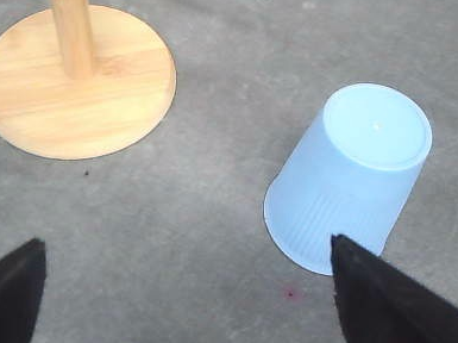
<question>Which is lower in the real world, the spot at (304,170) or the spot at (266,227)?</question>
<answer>The spot at (266,227)</answer>
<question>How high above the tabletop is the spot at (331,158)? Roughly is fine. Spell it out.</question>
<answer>Ninety-eight millimetres</answer>
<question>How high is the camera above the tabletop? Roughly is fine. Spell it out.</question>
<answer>Three hundred thirty-three millimetres</answer>
